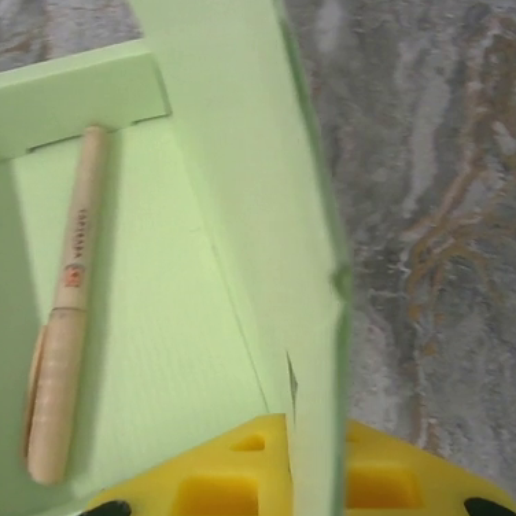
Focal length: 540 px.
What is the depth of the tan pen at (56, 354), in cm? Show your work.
Physical size ~ 13.8 cm
Endpoints: (40, 483), (86, 129)
Size in pixels = sqrt((86 - 40)**2 + (483 - 129)**2) = 357 px
Depth = focal length * physical size / size in pixels = 540 * 13.8 / 357 = 20.9 cm
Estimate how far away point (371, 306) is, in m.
0.21
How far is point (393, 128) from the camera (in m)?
0.24
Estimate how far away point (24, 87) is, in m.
0.20
